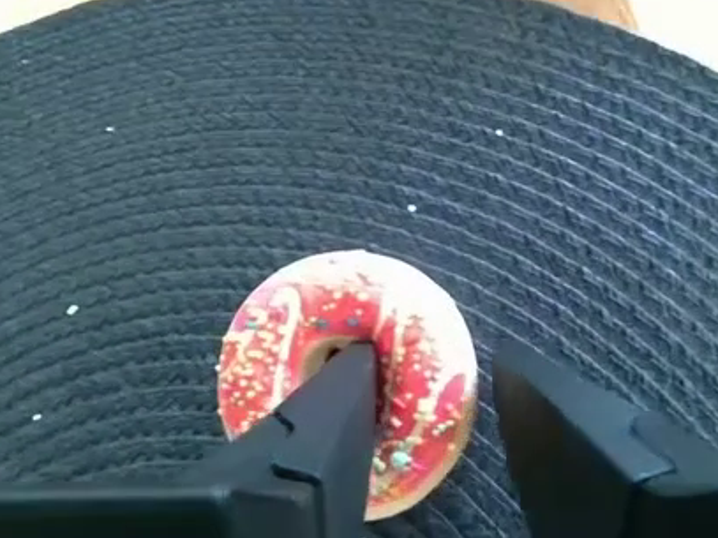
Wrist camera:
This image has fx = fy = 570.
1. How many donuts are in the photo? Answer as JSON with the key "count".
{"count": 1}
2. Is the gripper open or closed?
It is open.
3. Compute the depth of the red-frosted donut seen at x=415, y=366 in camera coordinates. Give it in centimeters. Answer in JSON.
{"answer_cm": 10.0}
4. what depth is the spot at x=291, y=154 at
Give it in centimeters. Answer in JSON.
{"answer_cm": 12.9}
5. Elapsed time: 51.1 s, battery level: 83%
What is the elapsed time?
The elapsed time is 51.1 s.
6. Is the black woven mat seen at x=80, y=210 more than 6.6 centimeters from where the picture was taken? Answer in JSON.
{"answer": true}
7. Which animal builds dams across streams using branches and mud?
The beaver.
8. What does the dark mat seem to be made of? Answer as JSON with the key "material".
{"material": "woven cord"}
